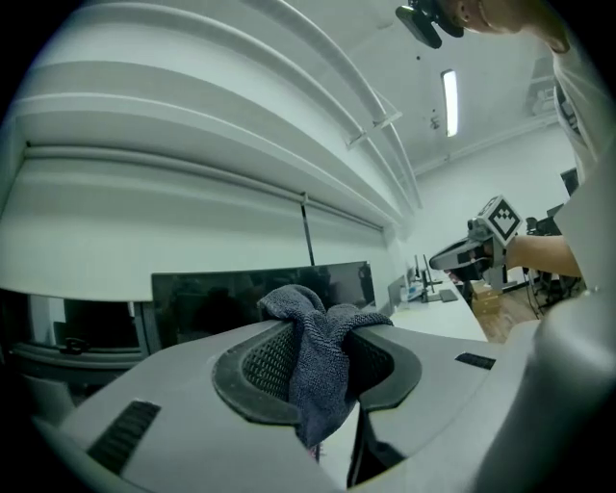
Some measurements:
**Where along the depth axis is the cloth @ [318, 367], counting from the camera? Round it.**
8 centimeters from the camera.

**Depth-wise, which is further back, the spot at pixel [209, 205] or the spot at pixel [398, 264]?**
The spot at pixel [398, 264].

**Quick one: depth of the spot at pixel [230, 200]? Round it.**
67 centimeters.

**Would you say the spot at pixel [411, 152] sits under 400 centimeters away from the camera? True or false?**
True.

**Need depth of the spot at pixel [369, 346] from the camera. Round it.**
I'd say 7 centimeters.

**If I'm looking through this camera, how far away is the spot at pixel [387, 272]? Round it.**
It's 200 centimeters away.

